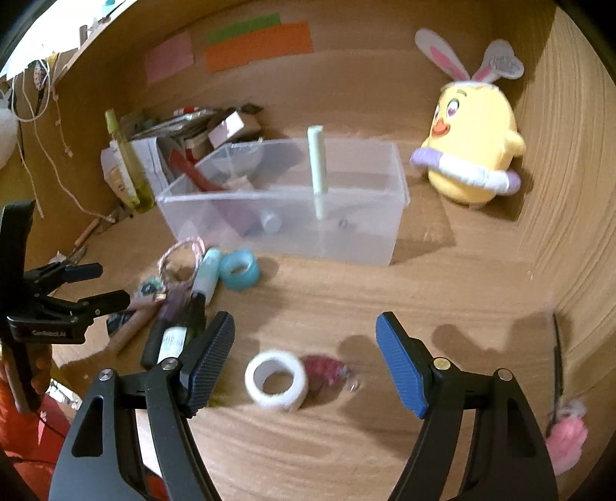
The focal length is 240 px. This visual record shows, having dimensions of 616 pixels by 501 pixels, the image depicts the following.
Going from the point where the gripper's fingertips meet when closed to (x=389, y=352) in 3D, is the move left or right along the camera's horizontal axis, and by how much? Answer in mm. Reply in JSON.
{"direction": "right", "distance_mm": 36}

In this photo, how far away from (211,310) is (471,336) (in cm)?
22.8

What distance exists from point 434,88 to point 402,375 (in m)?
0.41

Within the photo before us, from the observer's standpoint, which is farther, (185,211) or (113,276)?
(113,276)

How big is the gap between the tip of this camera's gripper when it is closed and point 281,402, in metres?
0.05

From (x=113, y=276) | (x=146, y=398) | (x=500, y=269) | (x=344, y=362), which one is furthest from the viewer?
(x=113, y=276)

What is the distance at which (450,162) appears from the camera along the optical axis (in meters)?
0.21

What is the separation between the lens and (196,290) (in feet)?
0.68

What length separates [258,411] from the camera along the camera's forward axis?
136 millimetres

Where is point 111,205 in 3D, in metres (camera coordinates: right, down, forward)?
(-0.457, -0.120, 0.419)

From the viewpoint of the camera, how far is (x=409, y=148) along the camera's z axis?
361 mm

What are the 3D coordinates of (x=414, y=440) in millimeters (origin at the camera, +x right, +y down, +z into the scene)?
(71, 117, 105)

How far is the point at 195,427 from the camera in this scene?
0.412 feet

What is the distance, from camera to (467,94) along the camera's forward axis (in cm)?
18.6

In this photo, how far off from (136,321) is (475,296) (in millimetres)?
323

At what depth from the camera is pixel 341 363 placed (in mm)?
152

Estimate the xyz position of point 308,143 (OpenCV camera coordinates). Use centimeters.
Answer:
(0.6, -15.3, 30.1)

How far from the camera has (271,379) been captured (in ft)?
0.50

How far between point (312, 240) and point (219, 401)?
6.28 inches

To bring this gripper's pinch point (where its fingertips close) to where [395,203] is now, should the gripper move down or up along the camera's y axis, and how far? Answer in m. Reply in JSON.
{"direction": "up", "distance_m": 0.076}

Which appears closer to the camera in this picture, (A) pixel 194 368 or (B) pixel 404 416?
(A) pixel 194 368

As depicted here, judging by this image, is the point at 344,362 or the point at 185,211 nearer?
the point at 344,362

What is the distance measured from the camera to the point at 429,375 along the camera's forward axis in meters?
0.06

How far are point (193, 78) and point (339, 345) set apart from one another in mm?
530

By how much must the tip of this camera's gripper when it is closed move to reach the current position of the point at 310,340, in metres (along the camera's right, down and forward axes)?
(0.004, 0.028, 0.045)

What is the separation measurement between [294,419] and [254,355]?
6.0 cm

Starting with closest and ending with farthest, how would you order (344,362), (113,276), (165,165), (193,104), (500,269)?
(344,362) → (500,269) → (113,276) → (165,165) → (193,104)
